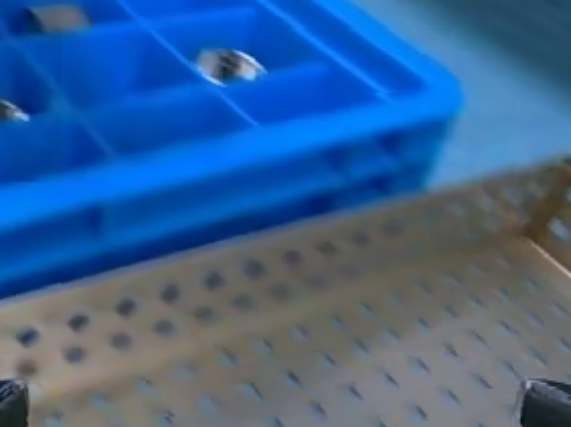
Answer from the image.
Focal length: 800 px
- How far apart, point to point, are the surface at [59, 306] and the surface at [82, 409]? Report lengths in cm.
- About 3.4 centimeters apart.
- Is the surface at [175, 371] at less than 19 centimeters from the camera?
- No
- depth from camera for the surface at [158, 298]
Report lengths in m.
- The camera is 0.227 meters from the surface at [158, 298].
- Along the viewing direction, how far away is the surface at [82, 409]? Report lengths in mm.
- Roughly 216 millimeters from the viewpoint.
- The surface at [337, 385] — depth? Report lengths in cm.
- The depth is 25.0 centimeters.
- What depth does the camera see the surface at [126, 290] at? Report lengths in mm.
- Its depth is about 215 millimeters.
